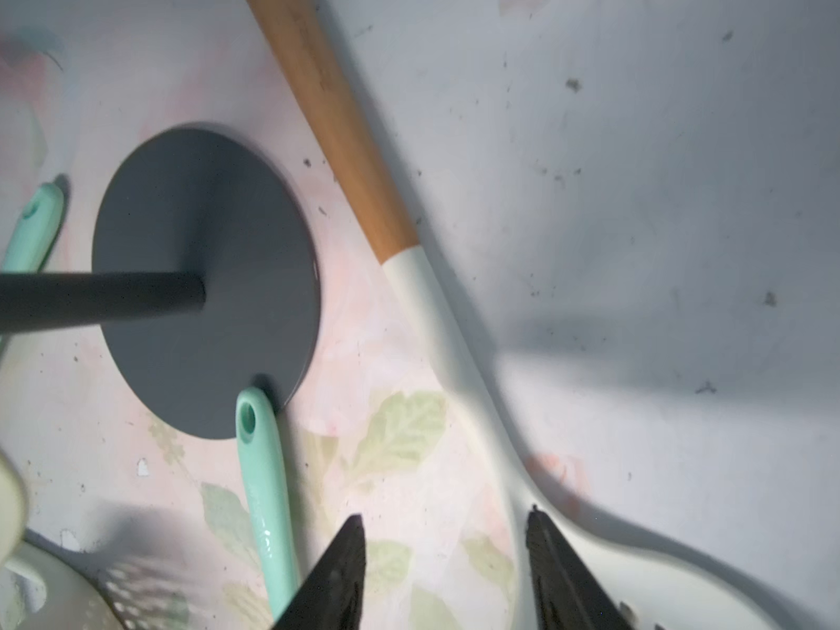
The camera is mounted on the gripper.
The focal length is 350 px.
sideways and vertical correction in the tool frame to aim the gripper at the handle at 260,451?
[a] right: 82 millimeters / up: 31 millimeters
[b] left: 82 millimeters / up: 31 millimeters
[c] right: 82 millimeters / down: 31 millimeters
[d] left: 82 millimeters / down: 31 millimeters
[d]

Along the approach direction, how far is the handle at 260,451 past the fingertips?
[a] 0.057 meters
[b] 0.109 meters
[a]

